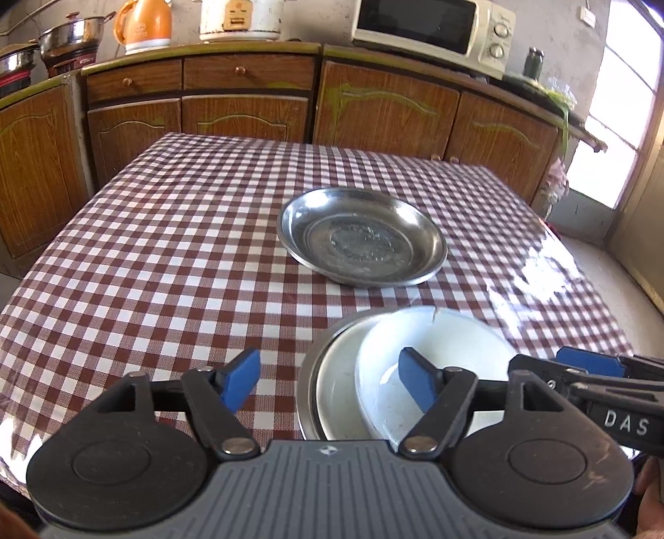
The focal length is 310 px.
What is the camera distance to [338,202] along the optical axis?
0.43 m

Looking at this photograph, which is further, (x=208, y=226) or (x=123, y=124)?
(x=123, y=124)

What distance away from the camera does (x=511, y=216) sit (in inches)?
21.77

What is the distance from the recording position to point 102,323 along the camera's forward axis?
0.24 m

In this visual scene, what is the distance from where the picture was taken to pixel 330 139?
2.513ft

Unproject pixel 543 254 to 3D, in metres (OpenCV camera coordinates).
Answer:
(0.378, -0.050, 0.457)

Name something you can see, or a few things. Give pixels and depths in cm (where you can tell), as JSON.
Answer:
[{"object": "checked table", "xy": [535, 270], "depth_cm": 41.5}, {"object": "window", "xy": [623, 104]}, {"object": "white bowl", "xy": [440, 348], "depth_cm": 17.5}]

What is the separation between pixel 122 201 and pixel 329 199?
324mm

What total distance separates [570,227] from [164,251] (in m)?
2.23

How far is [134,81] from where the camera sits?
0.61m

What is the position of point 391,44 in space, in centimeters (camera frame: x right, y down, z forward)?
(16.5, -64.0, 64.1)

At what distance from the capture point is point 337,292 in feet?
1.06

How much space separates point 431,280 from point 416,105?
0.58 metres

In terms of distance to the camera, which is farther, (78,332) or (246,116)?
(246,116)

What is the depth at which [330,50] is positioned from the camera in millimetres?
600

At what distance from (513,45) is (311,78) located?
0.98m

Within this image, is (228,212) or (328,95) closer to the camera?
(228,212)

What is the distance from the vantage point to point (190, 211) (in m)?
0.40
